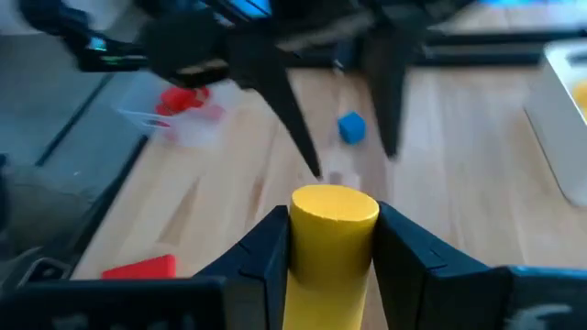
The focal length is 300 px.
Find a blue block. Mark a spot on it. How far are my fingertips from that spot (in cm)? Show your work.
Where the fingertips would meet: pixel (328, 216), depth ≈ 10.9 cm
Blue block: pixel (351, 123), depth ≈ 42.4 cm
Ahead = object depth − fingertip depth = 42.4 − 10.9 = 31.5 cm
Right of the fingertips ≈ 6.4 cm
Down from the fingertips ≈ -7.9 cm
Distance = √(ahead² + right² + down²) = √(31.5² + 6.4² + (-7.9)²) = 33.1 cm
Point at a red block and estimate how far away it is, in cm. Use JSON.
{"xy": [156, 269], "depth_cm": 36.1}
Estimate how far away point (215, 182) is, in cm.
43.9
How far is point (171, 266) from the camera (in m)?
0.36
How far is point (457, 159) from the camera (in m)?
0.40
